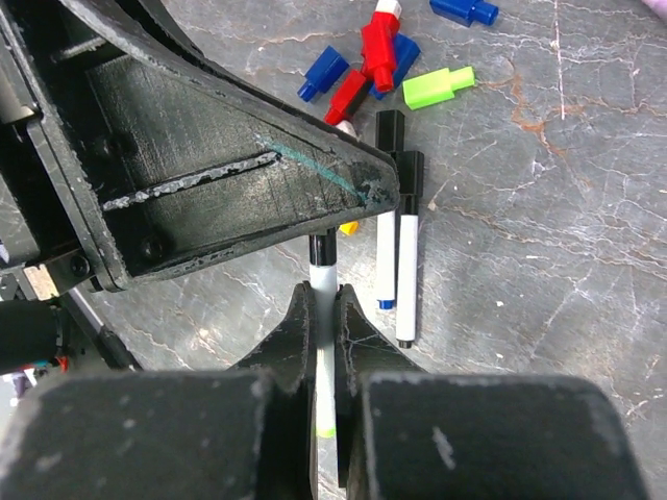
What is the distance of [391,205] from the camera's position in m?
0.114

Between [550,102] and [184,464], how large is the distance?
214 millimetres

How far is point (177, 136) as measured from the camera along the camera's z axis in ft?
0.361

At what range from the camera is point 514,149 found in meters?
0.197

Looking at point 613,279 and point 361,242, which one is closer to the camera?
point 613,279

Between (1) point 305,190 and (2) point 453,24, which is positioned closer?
(1) point 305,190

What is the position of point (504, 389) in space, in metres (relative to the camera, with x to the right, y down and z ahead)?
(0.014, 0.012, 0.034)

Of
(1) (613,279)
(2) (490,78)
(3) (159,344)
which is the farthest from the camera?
(3) (159,344)

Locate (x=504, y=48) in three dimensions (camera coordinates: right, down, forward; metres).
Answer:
(0.085, -0.100, 0.199)

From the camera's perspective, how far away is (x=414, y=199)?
0.691 feet

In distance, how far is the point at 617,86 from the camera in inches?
6.97

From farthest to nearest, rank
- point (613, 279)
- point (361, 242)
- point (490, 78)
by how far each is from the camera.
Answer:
1. point (361, 242)
2. point (490, 78)
3. point (613, 279)

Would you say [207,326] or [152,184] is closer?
[152,184]

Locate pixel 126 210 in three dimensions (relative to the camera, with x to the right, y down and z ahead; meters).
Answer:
(-0.056, -0.011, 0.110)

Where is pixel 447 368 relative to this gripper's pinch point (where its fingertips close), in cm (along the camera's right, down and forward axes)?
(6.2, 4.5, 6.4)

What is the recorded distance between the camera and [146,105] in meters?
0.108

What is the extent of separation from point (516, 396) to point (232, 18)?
314mm

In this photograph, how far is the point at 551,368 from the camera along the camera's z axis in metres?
0.190

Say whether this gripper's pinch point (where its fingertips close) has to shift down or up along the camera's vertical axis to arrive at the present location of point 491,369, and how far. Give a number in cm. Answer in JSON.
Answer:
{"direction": "down", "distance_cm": 4.2}

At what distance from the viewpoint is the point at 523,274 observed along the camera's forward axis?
19.5 centimetres

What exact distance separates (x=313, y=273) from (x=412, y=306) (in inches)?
4.08

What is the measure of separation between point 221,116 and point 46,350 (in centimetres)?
34.0

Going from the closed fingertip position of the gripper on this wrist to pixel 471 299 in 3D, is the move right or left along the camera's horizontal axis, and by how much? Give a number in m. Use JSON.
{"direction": "right", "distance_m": 0.072}

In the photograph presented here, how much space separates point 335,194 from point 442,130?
0.125 metres

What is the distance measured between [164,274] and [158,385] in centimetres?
8.5

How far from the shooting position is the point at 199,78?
100 mm

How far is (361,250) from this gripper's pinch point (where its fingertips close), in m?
0.090
